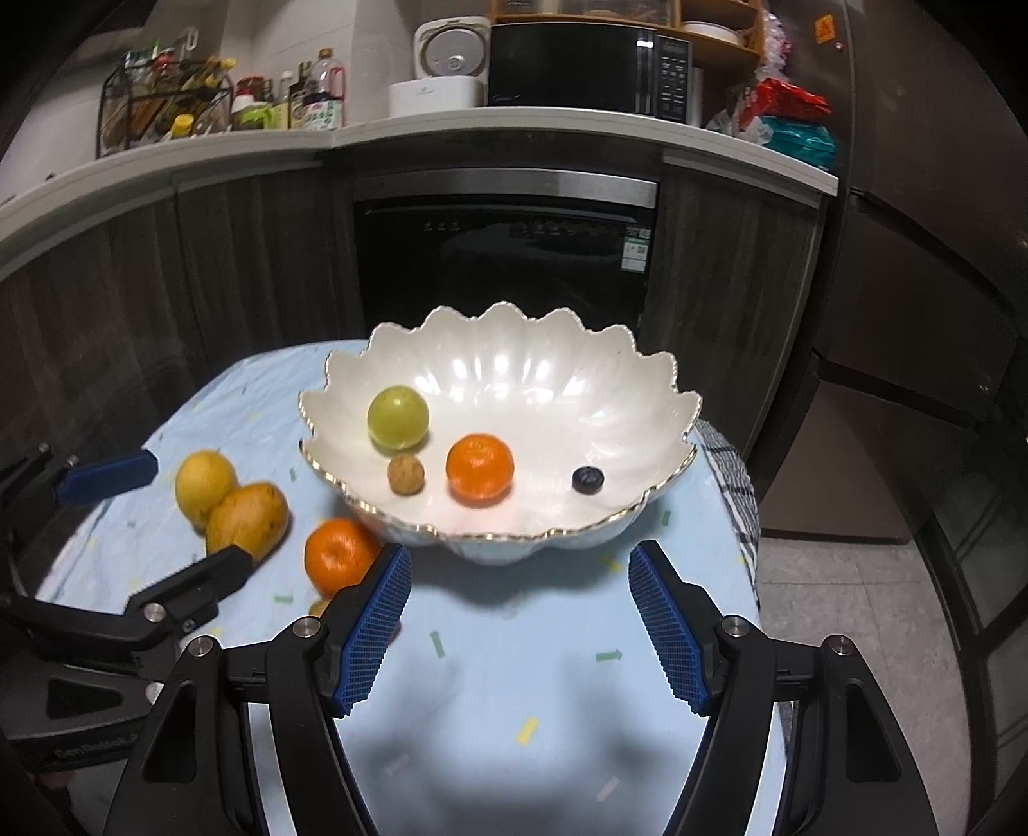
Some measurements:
Q1. Along the camera's left-right direction, which way would the small orange near 480,462 have to move to get farther from the yellow fruit near 251,517: right or left?
1: left 2: right
A1. 2

Q2. Suppose a robot labels objects in order along a horizontal pass, and the small orange near 480,462 gets a later label than the yellow fruit near 251,517. Did it start at the left or right?
1: right 2: left
A2. 2

